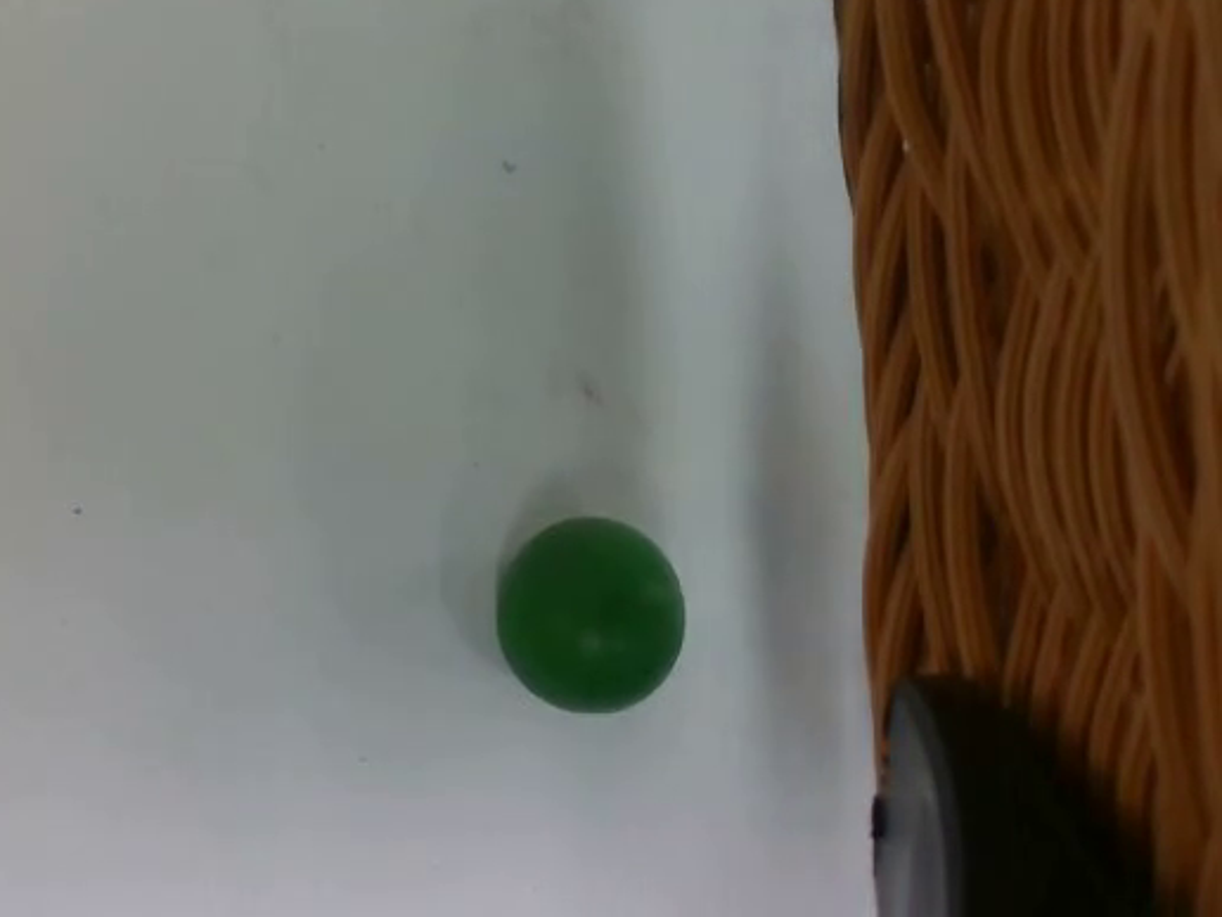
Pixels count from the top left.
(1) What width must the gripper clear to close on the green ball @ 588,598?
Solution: 4.2 centimeters
